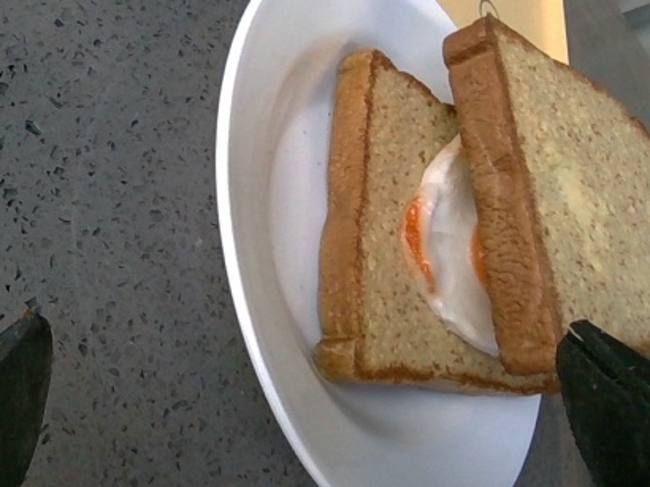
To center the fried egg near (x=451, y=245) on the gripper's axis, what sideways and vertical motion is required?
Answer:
Right by 6.1 cm, down by 4.8 cm
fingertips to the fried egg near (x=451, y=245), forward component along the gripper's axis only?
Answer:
9.9 cm
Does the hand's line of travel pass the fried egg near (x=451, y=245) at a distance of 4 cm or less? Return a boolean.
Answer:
False
